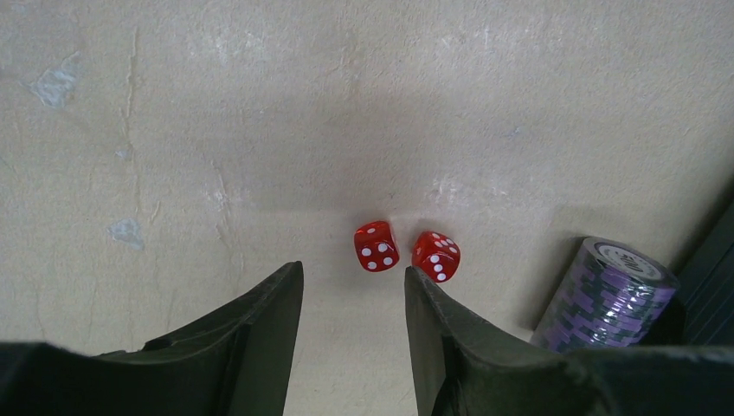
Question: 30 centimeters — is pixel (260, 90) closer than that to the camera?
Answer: Yes

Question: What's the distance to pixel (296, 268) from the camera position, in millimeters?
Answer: 134 millimeters

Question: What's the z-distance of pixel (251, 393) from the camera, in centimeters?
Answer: 8.3 centimeters

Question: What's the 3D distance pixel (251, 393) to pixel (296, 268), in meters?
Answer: 0.055 meters

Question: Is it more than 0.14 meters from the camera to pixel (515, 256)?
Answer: Yes

